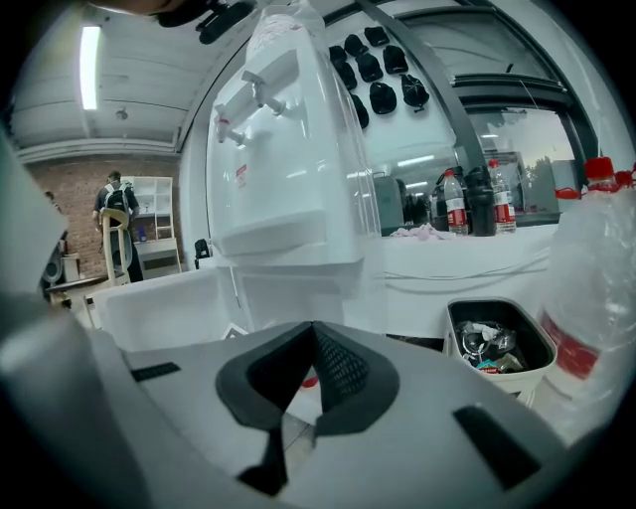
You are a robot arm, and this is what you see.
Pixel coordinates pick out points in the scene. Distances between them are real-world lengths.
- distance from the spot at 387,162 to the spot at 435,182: 10.5 inches
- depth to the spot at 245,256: 8.5 inches
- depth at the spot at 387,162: 26.5 inches
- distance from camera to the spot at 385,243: 16.3 inches
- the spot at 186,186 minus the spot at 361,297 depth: 60.3 inches
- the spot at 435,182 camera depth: 23.5 inches
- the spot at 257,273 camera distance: 11.1 inches
